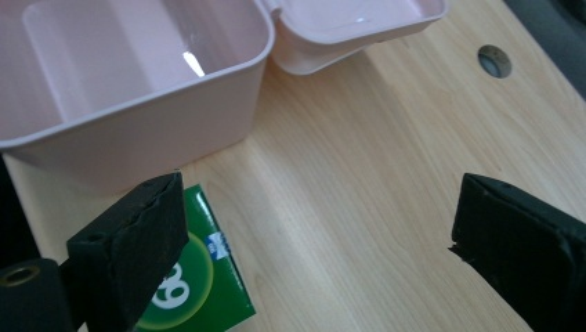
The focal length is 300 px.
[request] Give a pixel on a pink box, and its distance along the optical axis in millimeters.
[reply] (x=131, y=76), 287 mm
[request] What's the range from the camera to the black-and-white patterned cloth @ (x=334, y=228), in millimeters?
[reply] This image doesn't seem to have a black-and-white patterned cloth in it.
